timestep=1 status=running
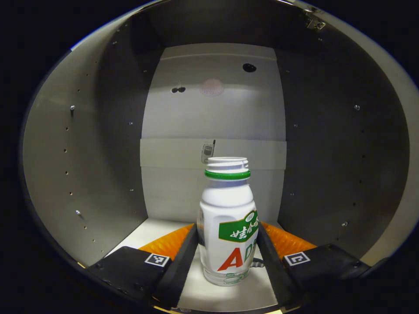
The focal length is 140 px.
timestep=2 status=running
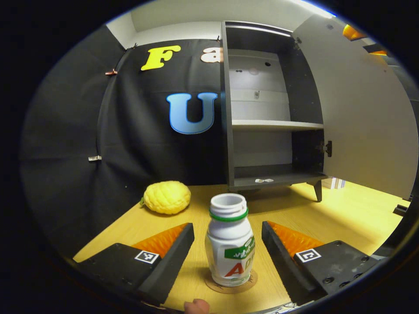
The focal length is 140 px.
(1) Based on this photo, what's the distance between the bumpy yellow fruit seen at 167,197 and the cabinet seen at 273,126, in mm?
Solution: approximately 447 millimetres
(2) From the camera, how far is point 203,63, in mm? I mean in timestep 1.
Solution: approximately 298 millimetres
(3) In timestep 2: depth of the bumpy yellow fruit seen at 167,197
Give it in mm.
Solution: approximately 459 millimetres
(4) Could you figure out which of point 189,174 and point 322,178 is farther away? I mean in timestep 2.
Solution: point 189,174
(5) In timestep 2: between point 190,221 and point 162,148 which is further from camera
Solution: point 162,148
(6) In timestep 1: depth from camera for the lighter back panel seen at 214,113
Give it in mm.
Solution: approximately 302 millimetres
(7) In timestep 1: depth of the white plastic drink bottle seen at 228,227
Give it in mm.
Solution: approximately 99 millimetres
